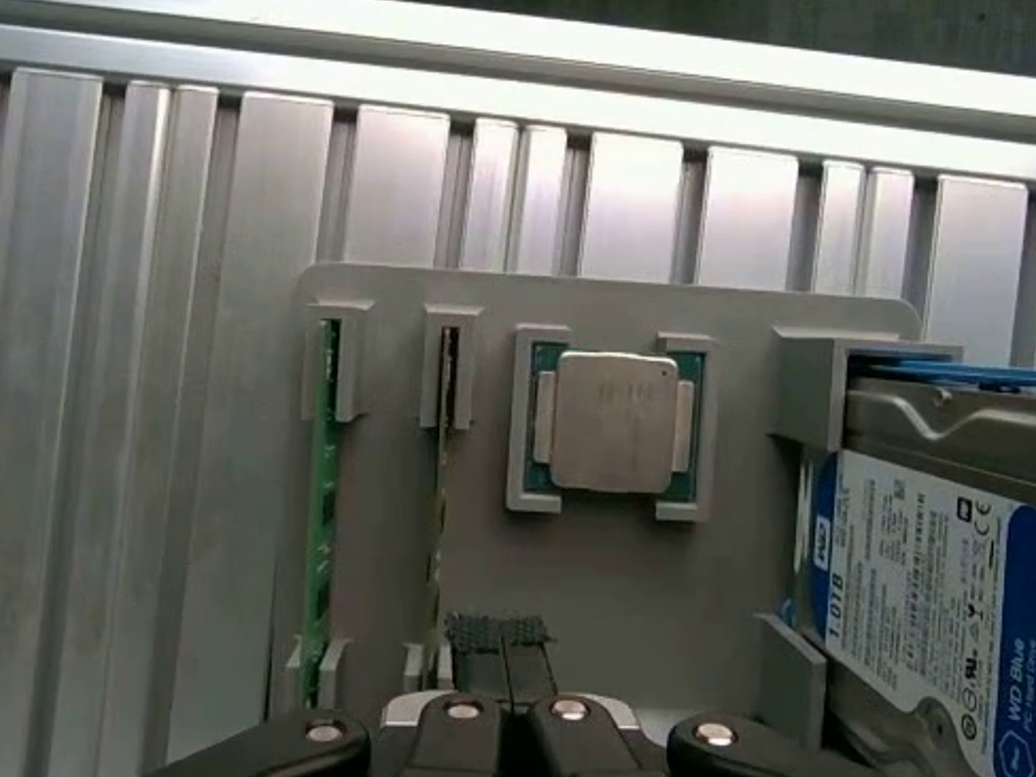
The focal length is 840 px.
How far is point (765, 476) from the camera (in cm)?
27.5
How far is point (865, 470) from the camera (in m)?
0.23
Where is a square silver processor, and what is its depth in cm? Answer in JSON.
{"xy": [616, 398], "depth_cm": 26.1}
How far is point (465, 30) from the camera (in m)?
0.28
